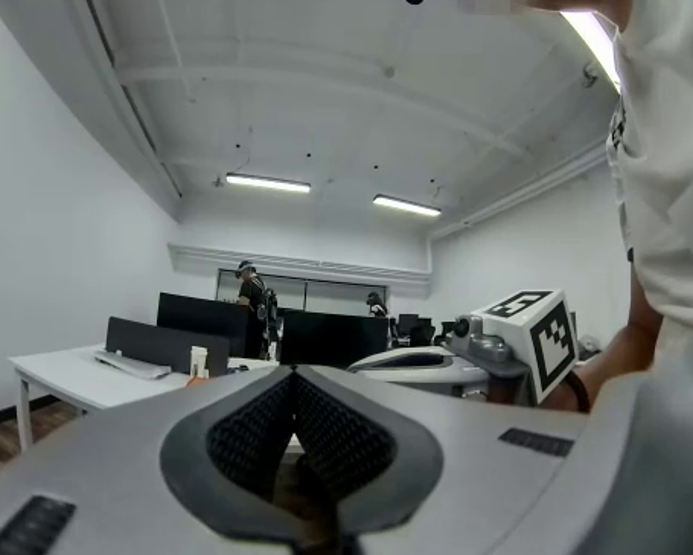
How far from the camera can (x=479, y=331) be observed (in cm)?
20.6

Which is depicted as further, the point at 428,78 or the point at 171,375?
the point at 428,78

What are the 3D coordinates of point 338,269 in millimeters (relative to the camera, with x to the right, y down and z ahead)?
(-139, -155, 4361)

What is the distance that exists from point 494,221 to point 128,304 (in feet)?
18.430

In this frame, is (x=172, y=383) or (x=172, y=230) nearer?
(x=172, y=383)

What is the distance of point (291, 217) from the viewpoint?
435.8 cm

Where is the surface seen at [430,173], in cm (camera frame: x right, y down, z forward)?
(143.3, -166.3, 357.0)

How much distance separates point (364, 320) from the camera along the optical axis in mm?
1343

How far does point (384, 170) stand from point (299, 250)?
212.5cm

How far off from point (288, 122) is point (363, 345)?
2751 mm

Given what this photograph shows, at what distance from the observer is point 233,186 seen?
384.7 centimetres

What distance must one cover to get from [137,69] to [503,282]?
214.96 inches

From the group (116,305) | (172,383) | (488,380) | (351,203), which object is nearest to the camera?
(488,380)

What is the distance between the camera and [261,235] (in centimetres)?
413.1

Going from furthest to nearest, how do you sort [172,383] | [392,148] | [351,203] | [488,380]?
[351,203]
[392,148]
[172,383]
[488,380]

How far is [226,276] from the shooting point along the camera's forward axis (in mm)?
4104

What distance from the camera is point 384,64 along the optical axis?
1774 millimetres

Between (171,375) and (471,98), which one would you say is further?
(471,98)

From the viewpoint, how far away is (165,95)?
1.689m

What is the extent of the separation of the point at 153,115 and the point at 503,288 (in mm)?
5706

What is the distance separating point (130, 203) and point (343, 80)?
2895mm

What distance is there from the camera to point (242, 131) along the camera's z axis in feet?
8.367

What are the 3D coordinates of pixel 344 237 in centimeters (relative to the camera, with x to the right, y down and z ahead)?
(-1.8, -81.0, 462.2)
